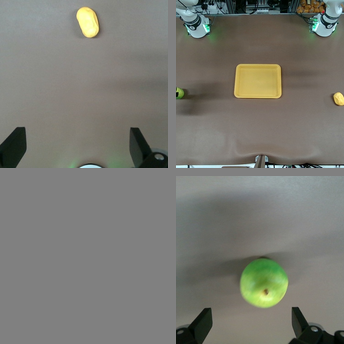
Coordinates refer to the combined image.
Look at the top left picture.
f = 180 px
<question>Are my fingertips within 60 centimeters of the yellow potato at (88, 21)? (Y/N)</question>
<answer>Y.</answer>
